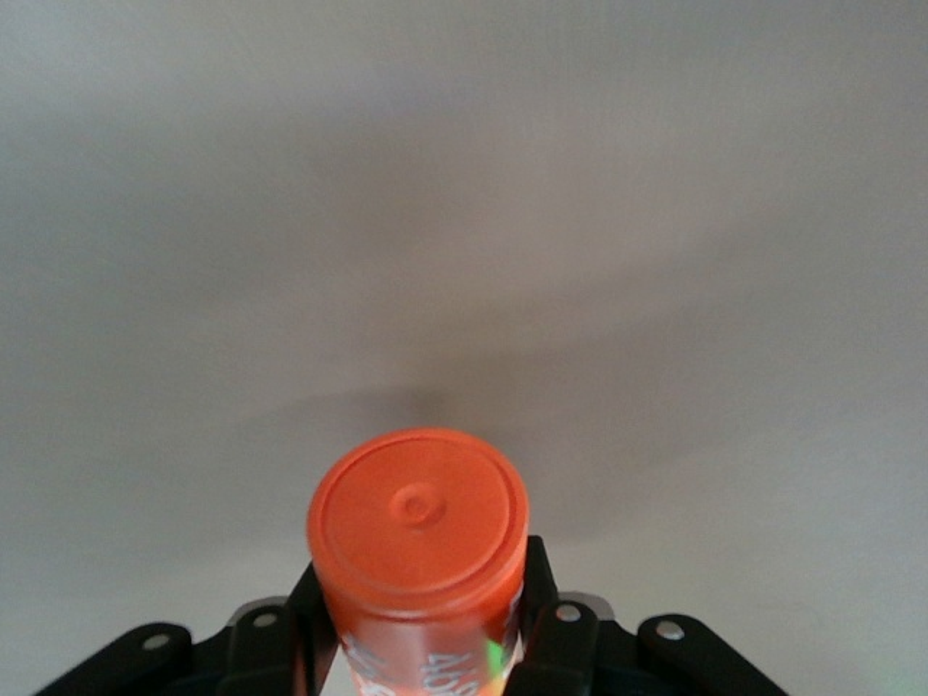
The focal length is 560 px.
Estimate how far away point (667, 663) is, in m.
0.098
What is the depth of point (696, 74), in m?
0.127
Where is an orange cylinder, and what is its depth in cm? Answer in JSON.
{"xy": [416, 522], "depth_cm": 11.3}
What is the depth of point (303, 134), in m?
0.128
